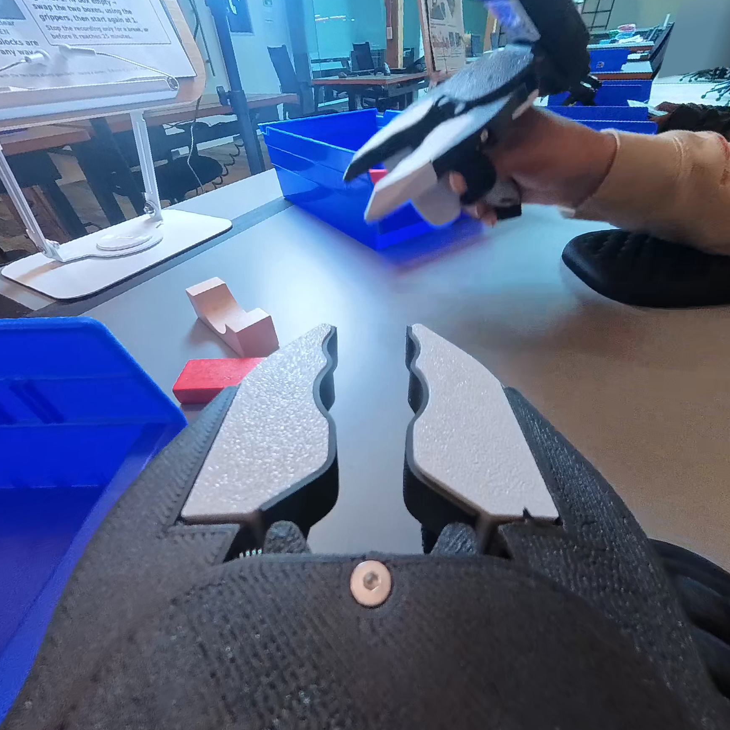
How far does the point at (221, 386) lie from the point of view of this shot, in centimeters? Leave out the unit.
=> 22.4
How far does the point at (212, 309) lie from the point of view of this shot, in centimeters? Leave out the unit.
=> 29.1
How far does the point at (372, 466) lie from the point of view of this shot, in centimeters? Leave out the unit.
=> 19.2
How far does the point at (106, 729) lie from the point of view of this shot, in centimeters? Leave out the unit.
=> 4.0
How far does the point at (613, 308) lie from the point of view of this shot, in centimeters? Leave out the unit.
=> 28.3
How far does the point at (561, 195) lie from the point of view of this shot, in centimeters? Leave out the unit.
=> 26.8
